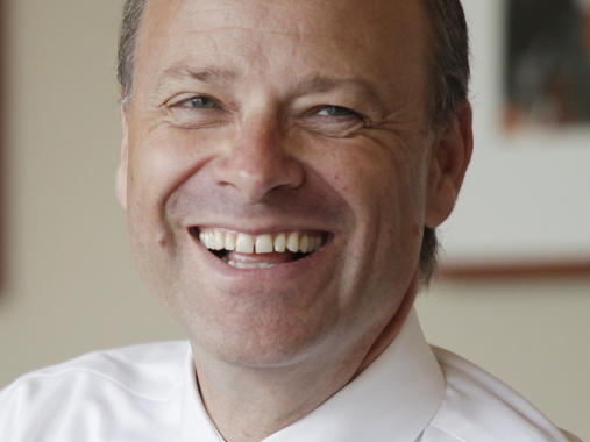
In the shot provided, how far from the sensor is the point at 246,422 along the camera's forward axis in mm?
2949

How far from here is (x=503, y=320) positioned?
505 centimetres

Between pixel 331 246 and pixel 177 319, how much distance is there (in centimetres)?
20

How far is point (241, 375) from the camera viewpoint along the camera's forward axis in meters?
2.89

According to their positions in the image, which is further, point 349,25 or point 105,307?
point 105,307

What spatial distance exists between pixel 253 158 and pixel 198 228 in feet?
0.65

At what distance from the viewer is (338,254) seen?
2801mm

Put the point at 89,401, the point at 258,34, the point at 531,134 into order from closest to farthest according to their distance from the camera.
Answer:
the point at 258,34 < the point at 89,401 < the point at 531,134

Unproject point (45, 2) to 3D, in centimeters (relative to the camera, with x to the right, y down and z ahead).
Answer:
(-45, -39, 554)

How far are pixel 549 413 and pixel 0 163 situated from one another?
1148mm

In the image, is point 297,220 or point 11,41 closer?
point 297,220

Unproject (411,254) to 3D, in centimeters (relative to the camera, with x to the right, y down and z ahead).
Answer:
(11, 3, 290)

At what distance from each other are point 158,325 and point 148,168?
2.48 metres

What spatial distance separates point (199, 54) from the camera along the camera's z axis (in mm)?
2785

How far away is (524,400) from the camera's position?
9.90 ft

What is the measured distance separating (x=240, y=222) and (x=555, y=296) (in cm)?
227

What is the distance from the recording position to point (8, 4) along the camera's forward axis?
219 inches

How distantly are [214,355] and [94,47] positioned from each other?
272 cm

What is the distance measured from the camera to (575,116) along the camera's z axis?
4988 millimetres

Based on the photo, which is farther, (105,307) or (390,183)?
(105,307)

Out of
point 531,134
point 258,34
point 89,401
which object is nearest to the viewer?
point 258,34

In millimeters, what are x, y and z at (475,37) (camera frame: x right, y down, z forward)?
(296, -301, 5061)

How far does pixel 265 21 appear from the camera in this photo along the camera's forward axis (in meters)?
2.74
